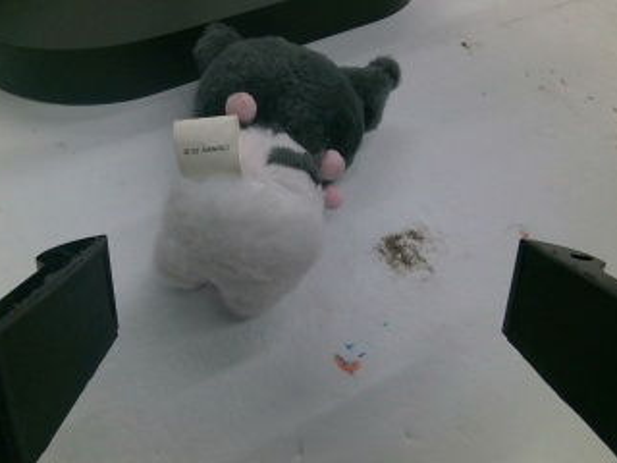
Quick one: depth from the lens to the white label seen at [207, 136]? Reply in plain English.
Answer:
From the lens, the white label seen at [207, 136] is about 0.109 m away.
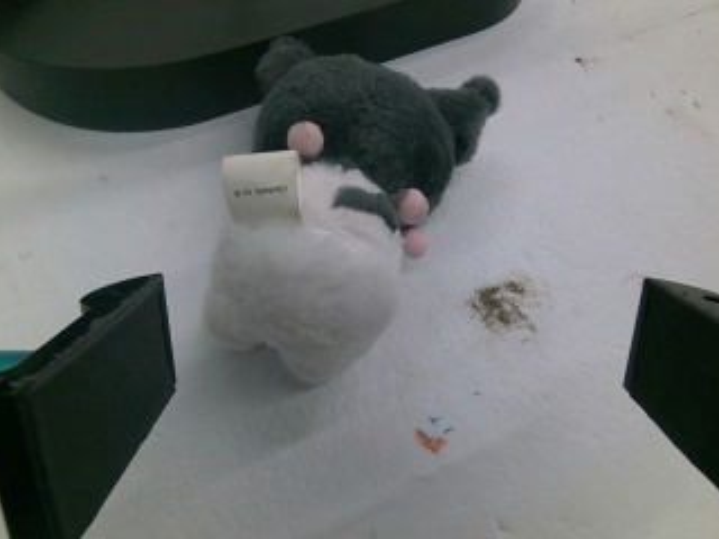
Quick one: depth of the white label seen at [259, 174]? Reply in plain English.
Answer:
From the lens, the white label seen at [259, 174] is about 0.108 m away.
